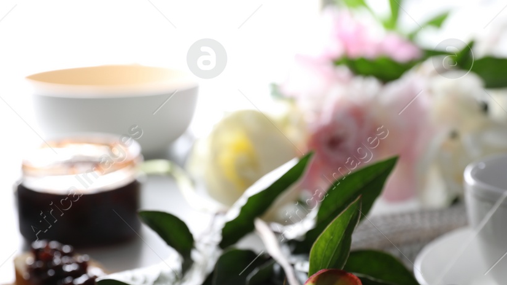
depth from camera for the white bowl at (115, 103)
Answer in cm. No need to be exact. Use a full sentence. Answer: Relative to the camera, the white bowl at (115, 103) sits at a depth of 83 cm.
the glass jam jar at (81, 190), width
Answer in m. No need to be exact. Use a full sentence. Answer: The estimated width of the glass jam jar at (81, 190) is 0.07 m.
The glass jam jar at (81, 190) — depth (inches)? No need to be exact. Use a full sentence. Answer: Measured from the camera, the glass jam jar at (81, 190) is 28 in away.
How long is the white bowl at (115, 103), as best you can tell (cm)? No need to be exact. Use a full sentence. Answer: Measured along its longest side, the white bowl at (115, 103) is about 12 cm.
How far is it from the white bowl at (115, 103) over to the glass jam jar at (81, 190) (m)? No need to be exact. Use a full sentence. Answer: A straight line from the white bowl at (115, 103) to the glass jam jar at (81, 190) would be 0.12 m long.
